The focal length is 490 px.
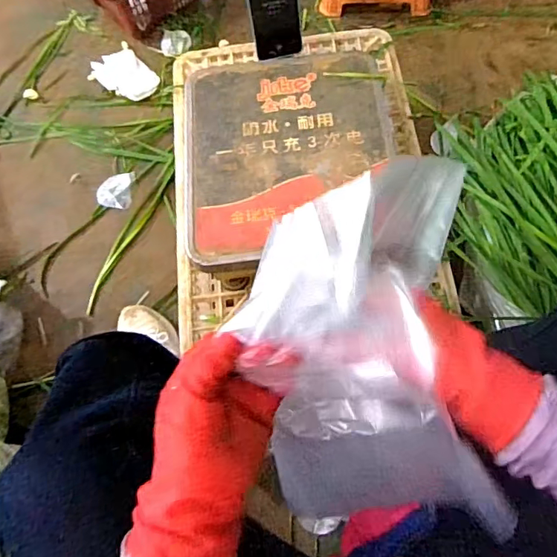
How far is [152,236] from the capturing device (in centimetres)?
94.7

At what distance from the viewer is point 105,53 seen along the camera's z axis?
1.092 metres

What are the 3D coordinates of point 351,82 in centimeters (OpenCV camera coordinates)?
(10.9, -29.0, 70.8)

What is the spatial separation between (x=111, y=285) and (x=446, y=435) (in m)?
0.713

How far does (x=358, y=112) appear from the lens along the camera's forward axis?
2.245 feet

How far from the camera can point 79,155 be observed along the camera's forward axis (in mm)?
1023

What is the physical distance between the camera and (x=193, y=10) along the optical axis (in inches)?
44.06

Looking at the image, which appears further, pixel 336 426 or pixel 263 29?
pixel 263 29

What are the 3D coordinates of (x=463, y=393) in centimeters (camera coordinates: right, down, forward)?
(12.9, 7.9, 33.2)

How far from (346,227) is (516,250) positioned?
369mm

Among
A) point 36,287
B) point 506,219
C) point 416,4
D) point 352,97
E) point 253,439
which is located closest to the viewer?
point 253,439

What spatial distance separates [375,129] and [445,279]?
0.767 feet

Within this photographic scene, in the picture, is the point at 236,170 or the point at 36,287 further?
the point at 36,287

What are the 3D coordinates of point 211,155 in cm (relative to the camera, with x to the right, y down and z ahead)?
(-9.1, -17.1, 68.6)

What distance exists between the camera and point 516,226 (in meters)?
0.620

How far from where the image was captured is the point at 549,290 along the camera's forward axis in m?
0.585

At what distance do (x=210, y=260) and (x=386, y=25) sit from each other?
75.9 centimetres

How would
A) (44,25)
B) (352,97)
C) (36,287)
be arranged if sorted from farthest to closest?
(44,25)
(36,287)
(352,97)

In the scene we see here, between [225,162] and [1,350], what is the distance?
503 millimetres

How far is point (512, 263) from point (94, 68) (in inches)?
37.39

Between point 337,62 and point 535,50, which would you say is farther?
point 535,50

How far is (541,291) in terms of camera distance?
1.940 ft

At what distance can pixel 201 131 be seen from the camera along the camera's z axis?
27.81 inches
